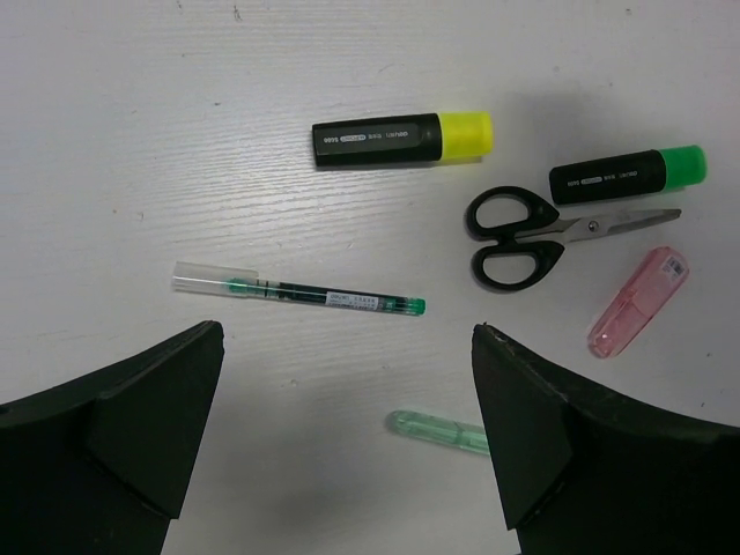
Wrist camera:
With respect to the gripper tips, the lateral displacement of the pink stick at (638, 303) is 18.3 cm to the right.
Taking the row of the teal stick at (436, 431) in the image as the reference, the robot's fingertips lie above it.
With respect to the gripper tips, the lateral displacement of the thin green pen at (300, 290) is 2.9 cm to the left.
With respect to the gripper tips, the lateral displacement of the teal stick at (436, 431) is 4.8 cm to the right.
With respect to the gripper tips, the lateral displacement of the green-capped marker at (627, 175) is 17.3 cm to the right.
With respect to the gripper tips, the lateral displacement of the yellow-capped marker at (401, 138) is 2.7 cm to the right.
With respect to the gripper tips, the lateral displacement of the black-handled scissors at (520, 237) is 10.4 cm to the right.
